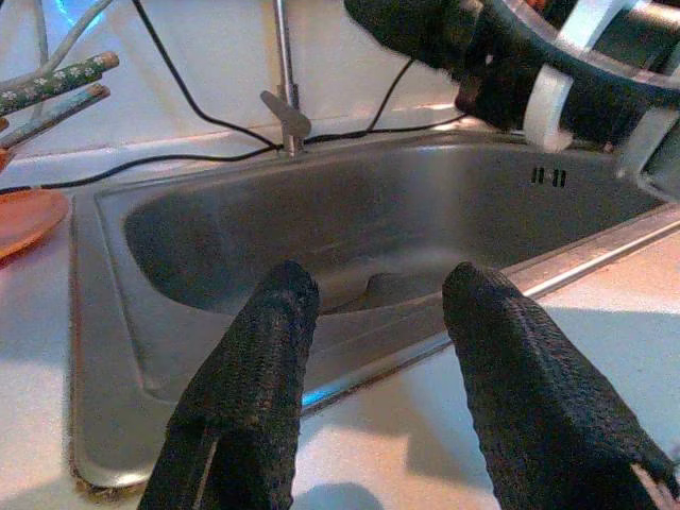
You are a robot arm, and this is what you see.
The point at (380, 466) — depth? 10.9 centimetres
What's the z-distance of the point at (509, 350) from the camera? 7.1 centimetres
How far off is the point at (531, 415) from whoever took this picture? 6.3 centimetres
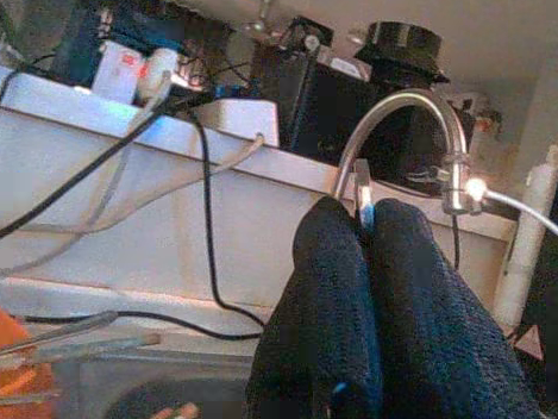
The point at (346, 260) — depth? 7.5 centimetres
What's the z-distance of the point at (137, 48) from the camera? 55.3 centimetres
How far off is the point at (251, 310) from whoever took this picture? 59.1 centimetres
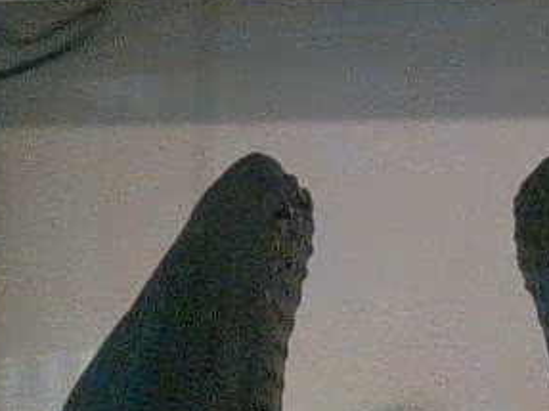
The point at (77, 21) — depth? 75.8 centimetres
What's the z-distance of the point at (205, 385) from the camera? 6.7 centimetres
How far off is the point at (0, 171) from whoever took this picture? 73.5 centimetres
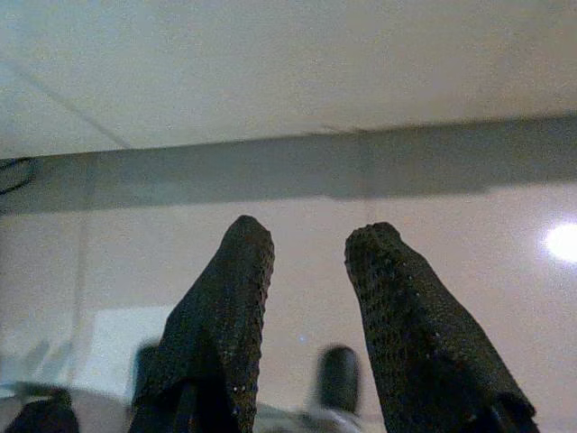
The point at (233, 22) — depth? 35.4 centimetres
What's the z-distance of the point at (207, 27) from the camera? 36.2 centimetres
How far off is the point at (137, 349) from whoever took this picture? 67.1 centimetres
